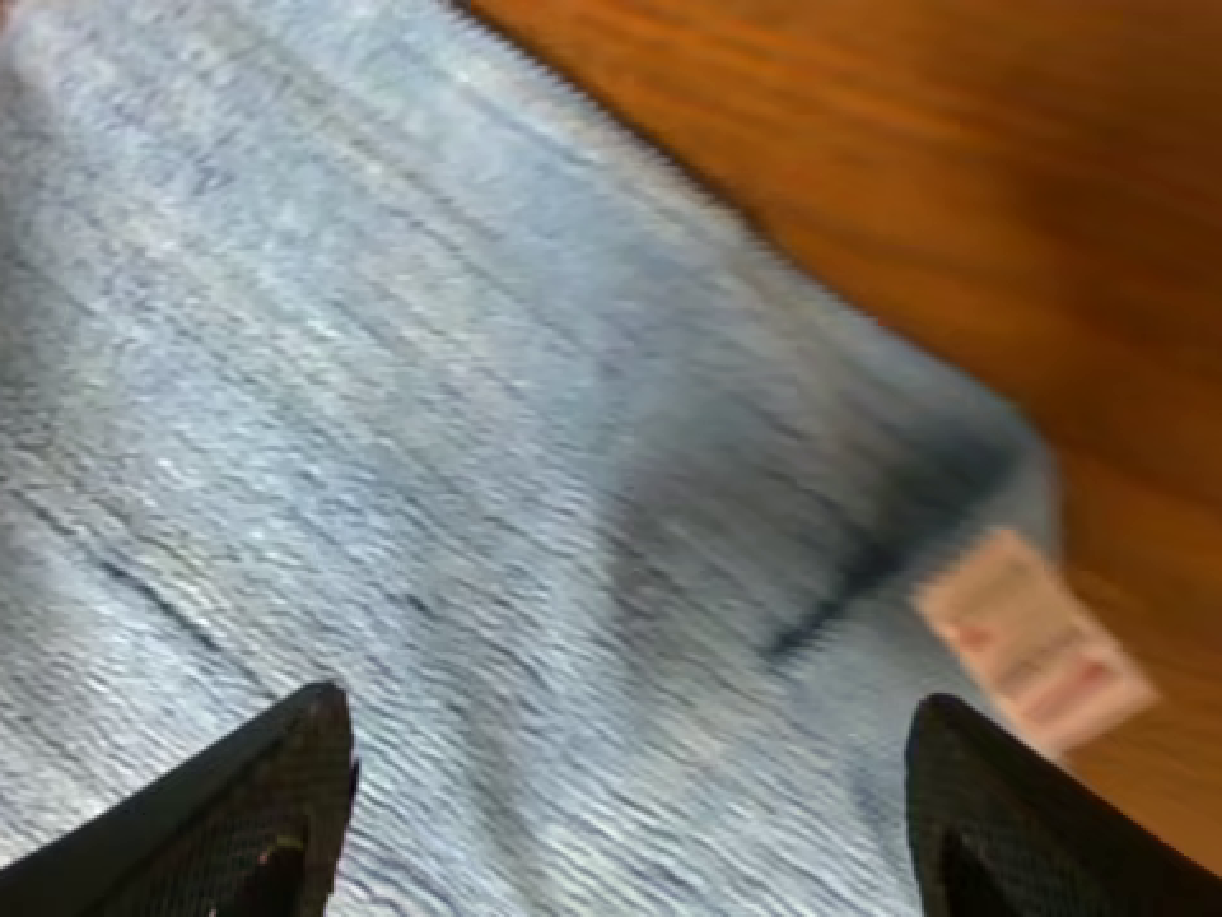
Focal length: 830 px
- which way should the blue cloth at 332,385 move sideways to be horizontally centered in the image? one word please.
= right
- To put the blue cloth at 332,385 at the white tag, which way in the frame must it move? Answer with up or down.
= down
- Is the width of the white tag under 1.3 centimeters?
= no
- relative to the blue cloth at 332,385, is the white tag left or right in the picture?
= right
